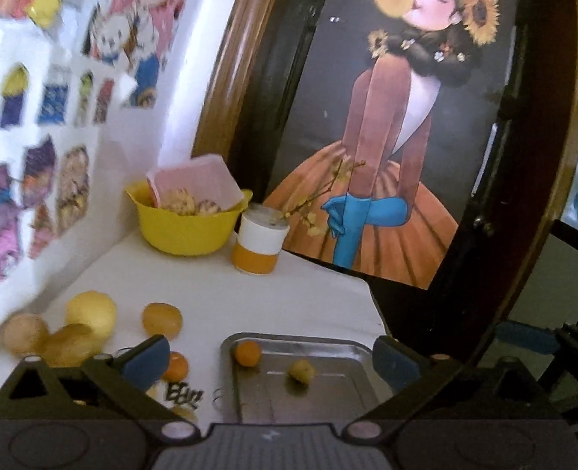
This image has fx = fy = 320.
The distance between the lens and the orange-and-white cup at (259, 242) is 52.0 centimetres.
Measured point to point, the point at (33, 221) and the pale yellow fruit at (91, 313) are 11.1 centimetres apart.
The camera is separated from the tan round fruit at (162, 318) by 31.7 centimetres.
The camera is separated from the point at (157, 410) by 6.2 centimetres.
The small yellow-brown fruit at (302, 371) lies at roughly 33.4 centimetres from the camera.
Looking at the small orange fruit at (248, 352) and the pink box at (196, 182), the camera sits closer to the small orange fruit.
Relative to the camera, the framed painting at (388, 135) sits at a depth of 81.6 centimetres.
